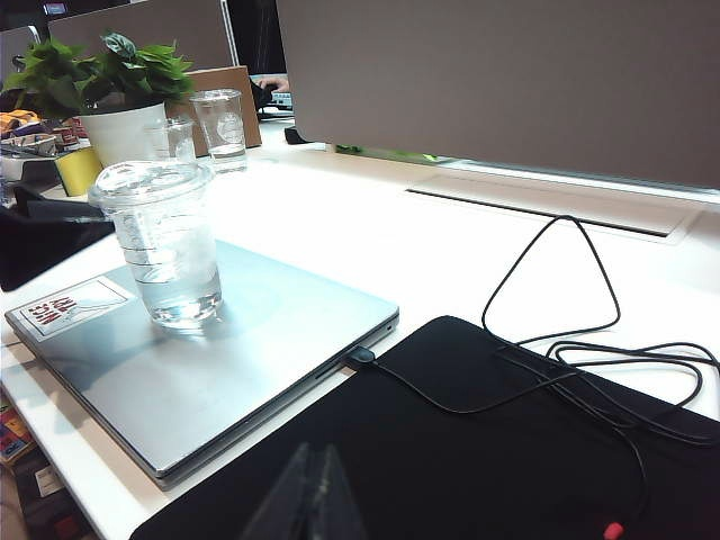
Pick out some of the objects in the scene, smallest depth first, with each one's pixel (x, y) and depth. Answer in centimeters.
black mouse pad: [536, 465], 29.8 cm
silver laptop: [172, 399], 36.1 cm
black cable: [686, 354], 38.2 cm
clear plastic cup: [156, 210], 38.5 cm
green potted plant: [118, 90], 84.7 cm
yellow sponge: [79, 169], 91.5 cm
clear plastic cup: [168, 138], 94.6 cm
clear plastic cup: [218, 111], 95.4 cm
cardboard box: [236, 78], 109.4 cm
gray desk divider: [201, 32], 115.6 cm

